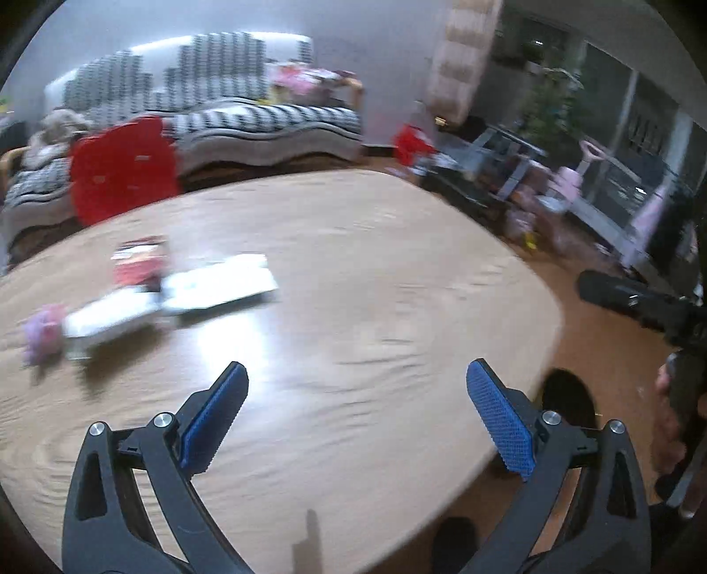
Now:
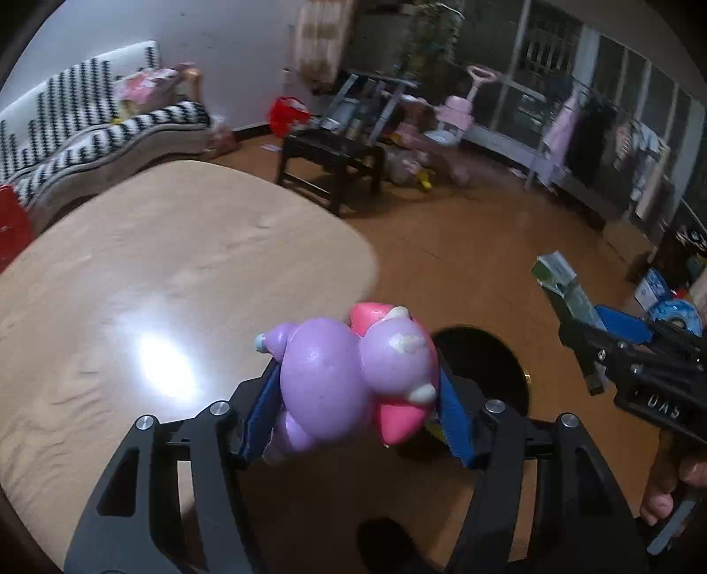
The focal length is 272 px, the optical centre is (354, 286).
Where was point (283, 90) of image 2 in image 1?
[411, 119]
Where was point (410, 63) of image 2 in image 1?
[530, 122]
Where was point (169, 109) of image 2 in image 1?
[331, 111]
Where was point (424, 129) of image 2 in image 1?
[537, 193]
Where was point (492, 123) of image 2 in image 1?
[590, 195]
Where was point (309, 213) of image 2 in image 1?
[519, 264]
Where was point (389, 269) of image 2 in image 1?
hidden
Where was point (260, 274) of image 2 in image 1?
[511, 301]
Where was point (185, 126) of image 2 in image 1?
[344, 132]
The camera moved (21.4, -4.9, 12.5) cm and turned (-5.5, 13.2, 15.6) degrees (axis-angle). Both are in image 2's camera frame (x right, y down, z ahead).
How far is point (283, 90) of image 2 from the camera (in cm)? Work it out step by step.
In image 1: (411, 119)
Lens distortion: too large to triangulate
Estimated depth ≈ 177.3 cm
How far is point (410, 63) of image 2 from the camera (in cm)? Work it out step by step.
In image 1: (530, 122)
Lens distortion: too large to triangulate
Estimated depth ≈ 161.8 cm
